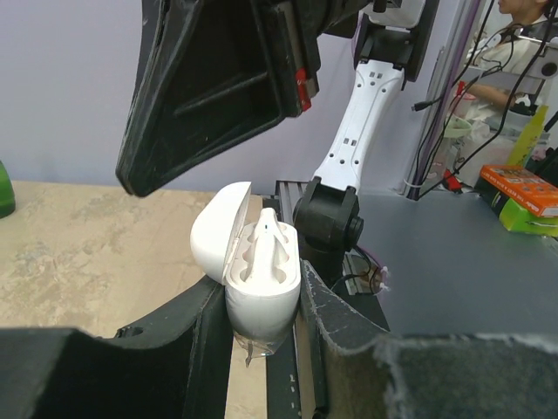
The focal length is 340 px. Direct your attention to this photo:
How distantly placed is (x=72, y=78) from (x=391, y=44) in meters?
0.559

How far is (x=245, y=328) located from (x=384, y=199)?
686 millimetres

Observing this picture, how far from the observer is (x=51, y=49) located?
1.940ft

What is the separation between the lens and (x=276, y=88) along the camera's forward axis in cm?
16.4

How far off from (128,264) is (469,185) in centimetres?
76.9

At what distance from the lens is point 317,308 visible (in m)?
0.090

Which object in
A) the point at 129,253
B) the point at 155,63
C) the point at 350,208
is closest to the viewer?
the point at 155,63

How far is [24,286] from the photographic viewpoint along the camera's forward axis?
0.447 m

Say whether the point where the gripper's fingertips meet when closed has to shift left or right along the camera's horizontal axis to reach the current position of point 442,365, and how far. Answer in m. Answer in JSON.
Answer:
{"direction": "right", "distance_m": 0.023}

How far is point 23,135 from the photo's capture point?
0.669 meters

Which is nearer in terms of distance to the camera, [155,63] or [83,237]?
[155,63]

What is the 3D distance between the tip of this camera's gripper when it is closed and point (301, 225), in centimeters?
29.4

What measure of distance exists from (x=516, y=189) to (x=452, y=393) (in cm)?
80.4

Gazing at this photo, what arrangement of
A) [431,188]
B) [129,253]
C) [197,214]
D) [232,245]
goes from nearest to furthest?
[232,245] → [129,253] → [197,214] → [431,188]

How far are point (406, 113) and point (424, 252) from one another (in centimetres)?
29.1

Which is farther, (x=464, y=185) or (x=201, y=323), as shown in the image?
(x=464, y=185)

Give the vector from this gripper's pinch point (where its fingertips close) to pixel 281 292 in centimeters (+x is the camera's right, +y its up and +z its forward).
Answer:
(0.7, 0.1, -4.8)

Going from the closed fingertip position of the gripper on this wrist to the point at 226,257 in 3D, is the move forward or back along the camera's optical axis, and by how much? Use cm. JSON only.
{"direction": "back", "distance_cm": 4.2}

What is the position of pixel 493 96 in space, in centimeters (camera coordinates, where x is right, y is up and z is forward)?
(45.5, 25.2, 73.3)

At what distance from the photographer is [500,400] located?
0.097 feet

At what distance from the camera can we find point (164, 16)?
0.142 meters

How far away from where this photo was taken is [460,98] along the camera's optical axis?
710 mm

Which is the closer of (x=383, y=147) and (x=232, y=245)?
(x=232, y=245)

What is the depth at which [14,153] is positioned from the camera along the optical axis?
0.686 meters

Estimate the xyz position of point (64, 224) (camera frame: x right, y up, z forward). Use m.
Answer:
(-0.371, -0.021, 0.566)

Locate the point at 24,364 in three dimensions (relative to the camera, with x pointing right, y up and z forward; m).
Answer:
(-0.024, -0.014, 0.031)

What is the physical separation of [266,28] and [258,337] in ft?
0.419
